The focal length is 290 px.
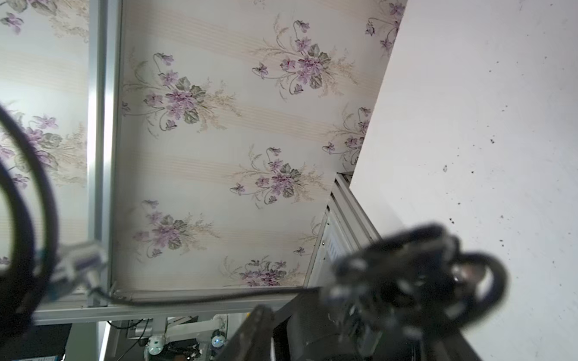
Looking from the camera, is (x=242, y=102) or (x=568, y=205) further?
(x=242, y=102)

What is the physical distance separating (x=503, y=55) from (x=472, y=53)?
0.039 m

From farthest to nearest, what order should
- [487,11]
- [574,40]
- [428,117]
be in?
[428,117], [487,11], [574,40]

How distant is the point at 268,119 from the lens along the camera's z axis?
0.517 m

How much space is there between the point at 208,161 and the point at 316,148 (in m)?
0.193

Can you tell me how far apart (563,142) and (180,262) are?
61.7 cm

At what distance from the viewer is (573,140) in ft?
0.564

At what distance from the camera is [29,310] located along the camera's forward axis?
140 millimetres

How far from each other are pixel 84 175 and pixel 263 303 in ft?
1.286

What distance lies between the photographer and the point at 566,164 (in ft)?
0.578

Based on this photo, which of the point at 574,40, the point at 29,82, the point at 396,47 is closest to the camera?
the point at 574,40

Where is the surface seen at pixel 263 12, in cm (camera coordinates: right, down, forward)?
(-3.6, -24.2, 44.3)

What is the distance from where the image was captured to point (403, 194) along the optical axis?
1.186 ft

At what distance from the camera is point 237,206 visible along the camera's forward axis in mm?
581

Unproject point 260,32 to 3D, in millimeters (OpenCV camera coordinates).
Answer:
(-41, -217, 455)

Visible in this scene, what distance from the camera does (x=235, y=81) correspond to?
1.585ft

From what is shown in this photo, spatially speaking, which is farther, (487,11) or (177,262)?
(177,262)

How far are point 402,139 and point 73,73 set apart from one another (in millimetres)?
465

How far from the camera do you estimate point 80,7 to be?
0.419 meters

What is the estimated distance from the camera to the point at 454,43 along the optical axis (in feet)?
0.954

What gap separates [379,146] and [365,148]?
43 mm

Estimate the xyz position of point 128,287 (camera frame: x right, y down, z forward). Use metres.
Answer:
(-0.290, 0.183, 0.623)
